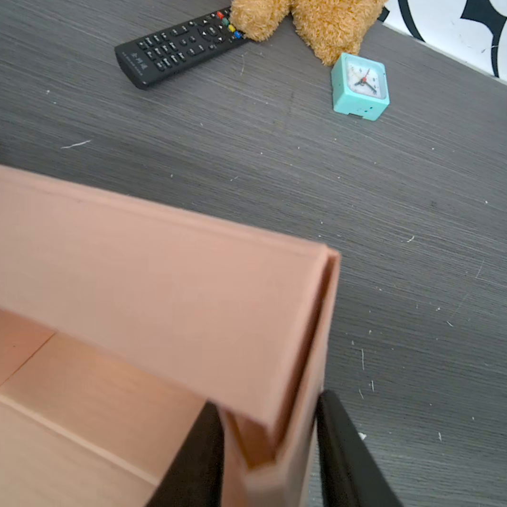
Tell me: right or left, which way does the black remote control have to move to be centred across the width of the photo?
Answer: right
The small teal square alarm clock is where the black remote control has to end up. Which way does it move, left or right?
Answer: right
Is a 60 cm forward movement of the gripper going to undershoot the black remote control with the fingertips? Write 1 for yes and 0 for no.
Answer: 0
